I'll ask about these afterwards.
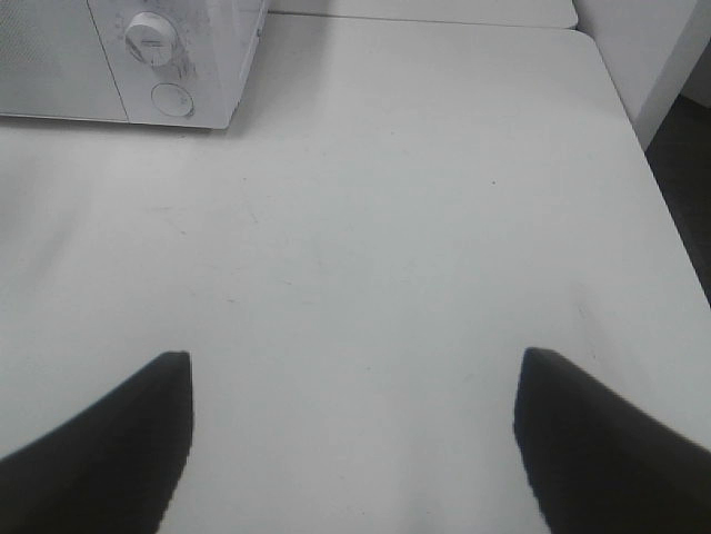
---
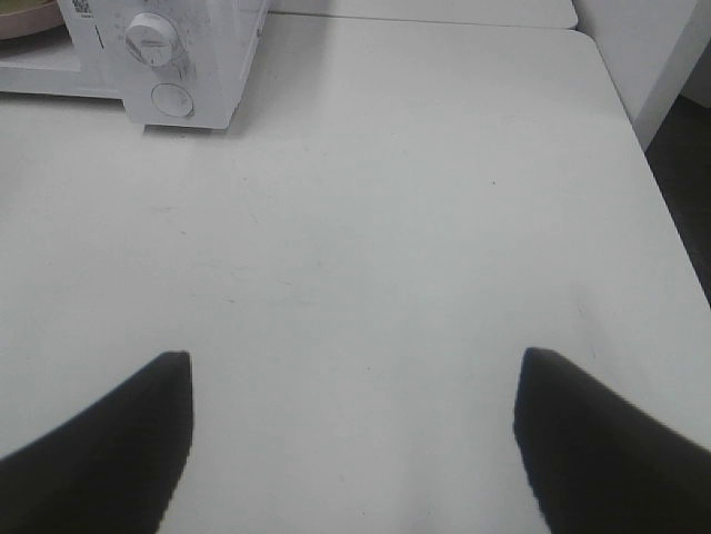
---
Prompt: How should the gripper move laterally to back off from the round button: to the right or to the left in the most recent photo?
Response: Right.

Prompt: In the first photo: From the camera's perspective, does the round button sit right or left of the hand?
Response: Left.

